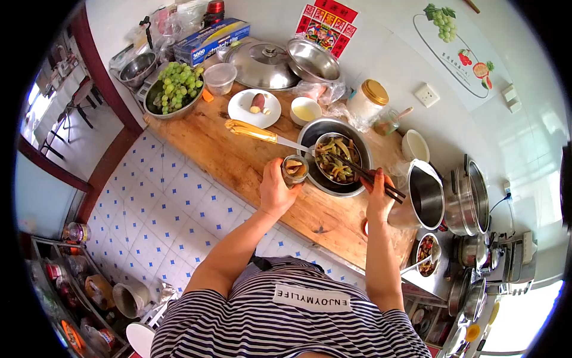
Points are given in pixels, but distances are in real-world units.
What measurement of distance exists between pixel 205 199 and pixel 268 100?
38.29 inches

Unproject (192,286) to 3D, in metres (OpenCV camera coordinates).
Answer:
(-0.177, 0.171, 0.243)

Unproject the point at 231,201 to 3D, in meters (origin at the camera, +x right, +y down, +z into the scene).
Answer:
(-0.479, 0.108, 1.319)

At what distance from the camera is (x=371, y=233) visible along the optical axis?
37.5 centimetres

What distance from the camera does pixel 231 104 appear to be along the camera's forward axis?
532 millimetres

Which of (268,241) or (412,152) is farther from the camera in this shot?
(268,241)

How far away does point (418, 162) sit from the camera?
518 mm

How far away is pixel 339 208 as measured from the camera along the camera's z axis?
1.842 feet

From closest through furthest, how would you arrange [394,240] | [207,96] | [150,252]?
[207,96]
[394,240]
[150,252]

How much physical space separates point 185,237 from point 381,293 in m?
1.320

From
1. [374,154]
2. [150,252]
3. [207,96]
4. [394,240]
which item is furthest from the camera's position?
[150,252]

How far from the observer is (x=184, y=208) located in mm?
1194

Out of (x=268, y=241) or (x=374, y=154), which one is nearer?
(x=374, y=154)

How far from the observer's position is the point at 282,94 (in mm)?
612

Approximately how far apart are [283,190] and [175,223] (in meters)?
1.188

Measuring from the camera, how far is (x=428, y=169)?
1.729ft

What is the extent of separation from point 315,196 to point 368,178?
18.3 centimetres

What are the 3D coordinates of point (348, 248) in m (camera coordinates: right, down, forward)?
(0.170, 0.196, 0.542)

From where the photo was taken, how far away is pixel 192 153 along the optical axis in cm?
48.6

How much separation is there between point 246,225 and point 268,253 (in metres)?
0.969

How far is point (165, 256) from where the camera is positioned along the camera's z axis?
106.5 cm

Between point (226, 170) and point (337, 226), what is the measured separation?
371mm

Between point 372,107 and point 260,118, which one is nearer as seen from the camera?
point 260,118
